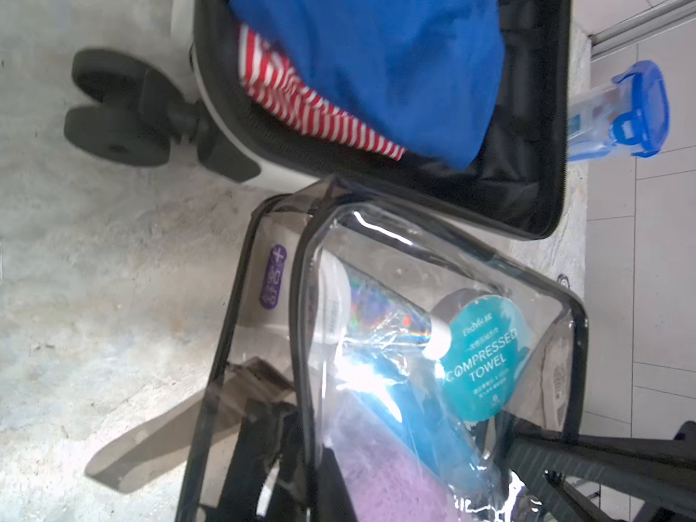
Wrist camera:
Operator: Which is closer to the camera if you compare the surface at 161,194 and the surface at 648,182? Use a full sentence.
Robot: Of the surface at 161,194 and the surface at 648,182, the shallower in depth is the surface at 161,194.
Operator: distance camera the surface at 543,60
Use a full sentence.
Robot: The camera sees the surface at 543,60 at a depth of 38.7 centimeters.
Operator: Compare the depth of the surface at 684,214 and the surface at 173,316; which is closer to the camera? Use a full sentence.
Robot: Out of the surface at 684,214 and the surface at 173,316, closest to the camera is the surface at 173,316.
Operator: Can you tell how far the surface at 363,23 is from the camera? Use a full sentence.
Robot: The image puts the surface at 363,23 at a depth of 23.4 centimeters.
